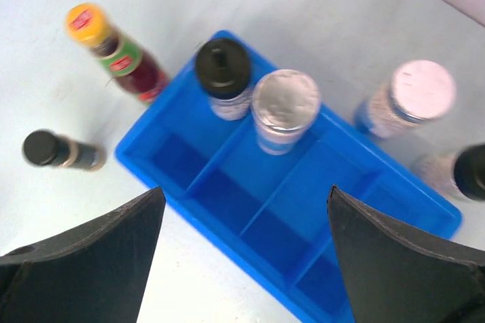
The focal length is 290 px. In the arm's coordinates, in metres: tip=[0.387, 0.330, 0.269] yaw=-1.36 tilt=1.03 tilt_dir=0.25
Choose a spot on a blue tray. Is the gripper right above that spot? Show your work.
Blue tray: at (248, 194)
Where the gripper would land: (255, 198)
Gap right in the image ≈ -0.010 m
Gap up in the image ≈ 0.005 m
Image right, in the arm's axes = (cos(yaw), sin(yaw)) = (cos(-1.36), sin(-1.36)) = (0.209, -0.978)
Image up, in the arm's axes = (-sin(yaw), cos(yaw)) = (0.978, 0.209)
Move = gap right × image right + gap up × image up = -0.010 × (0.209, -0.978) + 0.005 × (0.978, 0.209) = (0.003, 0.011) m
Target = tip + move = (0.387, 0.330) + (0.003, 0.011) = (0.390, 0.341) m
Length of the move = √(0.003² + 0.011²) = 0.011 m
Lined up (within 0.02 m)? 0.011 < 0.02, so yes
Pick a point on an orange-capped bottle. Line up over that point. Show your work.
Orange-capped bottle: at (126, 60)
Where the gripper would land: (255, 198)
Gap right in the image ≈ -0.122 m
Gap up in the image ≈ 0.131 m
Image right, in the arm's axes = (cos(yaw), sin(yaw)) = (cos(-1.36), sin(-1.36)) = (0.209, -0.978)
Image up, in the arm's axes = (-sin(yaw), cos(yaw)) = (0.978, 0.209)
Move = gap right × image right + gap up × image up = -0.122 × (0.209, -0.978) + 0.131 × (0.978, 0.209) = (0.103, 0.147) m
Target = tip + move = (0.387, 0.330) + (0.103, 0.147) = (0.490, 0.477) m
Length of the move = √(0.103² + 0.147²) = 0.179 m
Already lined up (within 0.02 m)? 0.179 ≥ 0.02, so no
